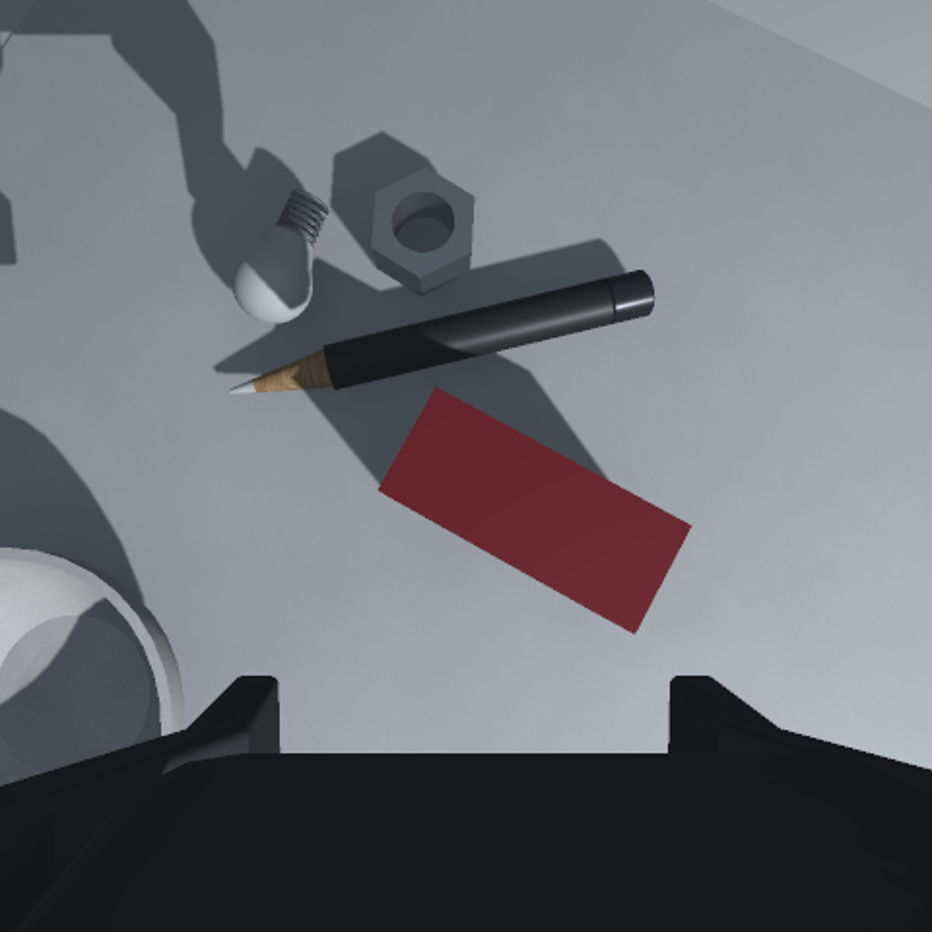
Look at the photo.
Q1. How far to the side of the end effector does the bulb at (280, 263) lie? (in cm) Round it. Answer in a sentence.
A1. Laterally, the bulb at (280, 263) lies away from the gripper tips by 5 centimetres left.

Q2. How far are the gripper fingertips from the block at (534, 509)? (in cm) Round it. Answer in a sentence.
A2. Right now, the block at (534, 509) is 7 centimetres from the gripper tips.

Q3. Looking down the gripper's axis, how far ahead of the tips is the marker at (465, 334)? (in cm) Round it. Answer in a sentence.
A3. Ignoring sideways offset, the marker at (465, 334) is ahead of the fingertips along the gripper's pointing direction by 10 centimetres.

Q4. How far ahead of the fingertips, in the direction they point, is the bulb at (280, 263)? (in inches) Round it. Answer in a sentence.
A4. Counting only the direction the gripper points, the bulb at (280, 263) is ahead of the jaw tips by 4 inches.

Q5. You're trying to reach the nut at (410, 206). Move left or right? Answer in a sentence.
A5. In the photo, the nut at (410, 206) is found to the left of the gripper.

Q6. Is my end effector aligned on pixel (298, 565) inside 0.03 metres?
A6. nope

